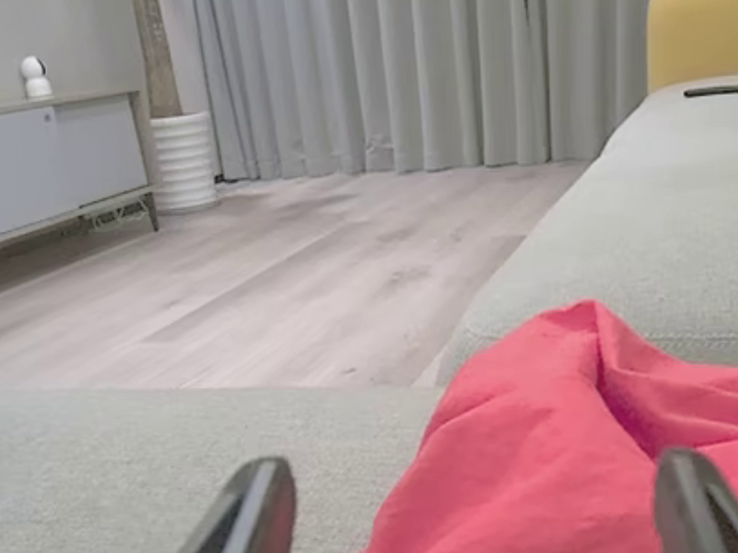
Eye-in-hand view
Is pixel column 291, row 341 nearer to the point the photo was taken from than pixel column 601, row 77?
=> Yes
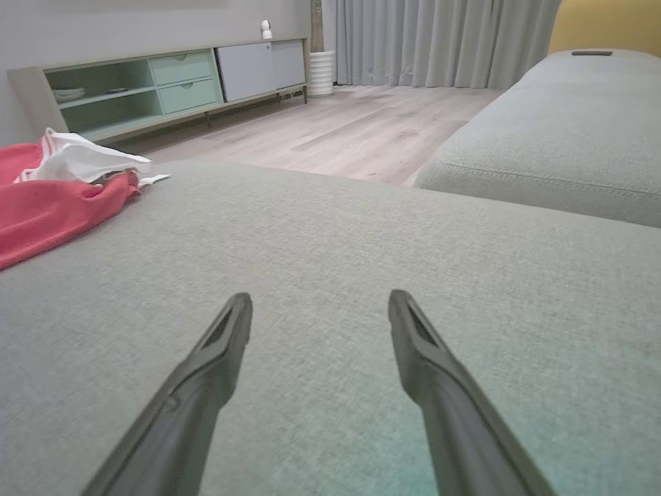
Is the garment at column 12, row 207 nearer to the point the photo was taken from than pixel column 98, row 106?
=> Yes
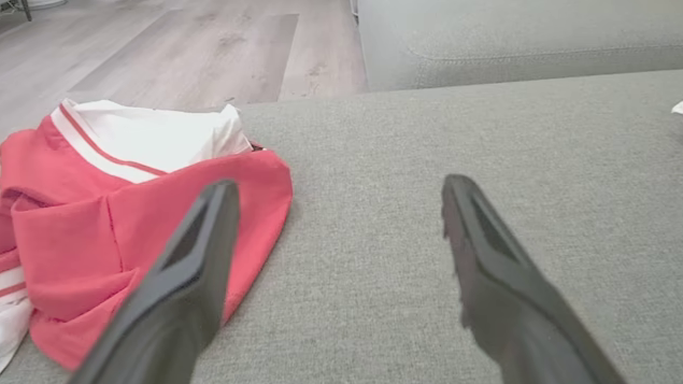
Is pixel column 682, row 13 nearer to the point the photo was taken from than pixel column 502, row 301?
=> No
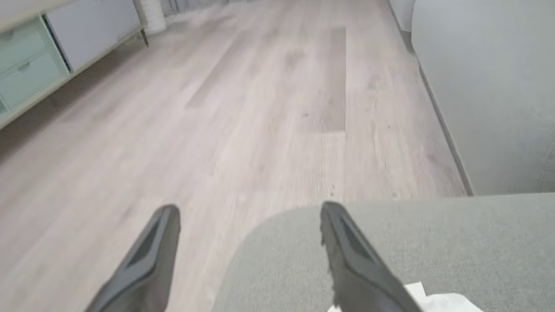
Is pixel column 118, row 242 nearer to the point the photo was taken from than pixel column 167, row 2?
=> Yes
